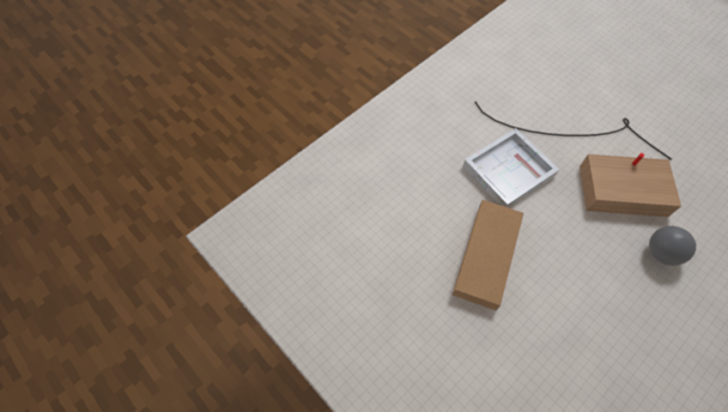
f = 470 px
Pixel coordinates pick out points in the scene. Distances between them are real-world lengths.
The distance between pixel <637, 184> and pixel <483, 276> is 28.5 cm.
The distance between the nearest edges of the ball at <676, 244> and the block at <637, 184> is 3.5 cm.
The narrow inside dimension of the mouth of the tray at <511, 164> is 8.6 cm.
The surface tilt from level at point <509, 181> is 0 degrees.
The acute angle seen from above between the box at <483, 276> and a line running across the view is 69 degrees.
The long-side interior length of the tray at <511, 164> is 9.6 cm.
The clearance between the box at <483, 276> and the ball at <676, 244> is 17.9 cm.
